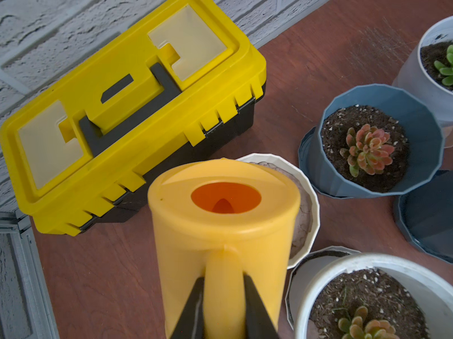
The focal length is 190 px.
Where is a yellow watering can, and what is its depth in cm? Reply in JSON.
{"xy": [224, 283], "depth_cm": 6.1}
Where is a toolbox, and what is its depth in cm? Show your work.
Position in the image: (158, 100)
Opposite edges: (19, 205), (245, 35)
Size in pixels = √((245 - 19)² + (205 - 35)²) = 283 px
Actual size ≈ 33.6 cm
Distance = focal length · actual size / size in pixels = 190 · 33.6 / 283 = 22.6 cm
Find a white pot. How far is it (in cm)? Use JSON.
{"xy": [258, 158], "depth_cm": 26.0}
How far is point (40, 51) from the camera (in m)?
0.271
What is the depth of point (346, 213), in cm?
33.2
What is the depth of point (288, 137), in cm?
38.2
